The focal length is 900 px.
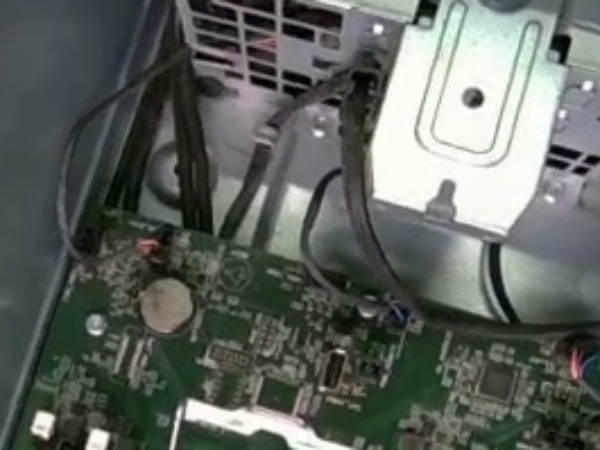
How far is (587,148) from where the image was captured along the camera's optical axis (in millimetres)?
321

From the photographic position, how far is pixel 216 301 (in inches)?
13.03

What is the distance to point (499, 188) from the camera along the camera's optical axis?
25.7 centimetres

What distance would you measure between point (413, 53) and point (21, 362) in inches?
6.72

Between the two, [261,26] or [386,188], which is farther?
[261,26]

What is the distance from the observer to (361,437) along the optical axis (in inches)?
12.64

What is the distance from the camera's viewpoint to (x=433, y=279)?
1.142ft

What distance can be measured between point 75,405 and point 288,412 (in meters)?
0.078

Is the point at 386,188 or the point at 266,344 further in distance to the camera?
the point at 266,344

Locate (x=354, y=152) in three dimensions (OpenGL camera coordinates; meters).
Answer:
(0.015, 0.021, -0.266)

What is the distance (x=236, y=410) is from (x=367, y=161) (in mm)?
112

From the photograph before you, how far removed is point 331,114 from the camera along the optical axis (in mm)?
354

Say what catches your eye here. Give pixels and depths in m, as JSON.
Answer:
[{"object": "cpu cover", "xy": [270, 428], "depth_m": 0.321}]

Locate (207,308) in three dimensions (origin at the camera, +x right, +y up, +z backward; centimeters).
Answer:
(-3.5, -3.1, -33.0)

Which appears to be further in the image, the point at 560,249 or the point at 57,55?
the point at 560,249

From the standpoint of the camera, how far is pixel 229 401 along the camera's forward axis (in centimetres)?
32.3

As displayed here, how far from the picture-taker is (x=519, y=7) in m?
0.268

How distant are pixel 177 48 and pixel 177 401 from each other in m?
0.131
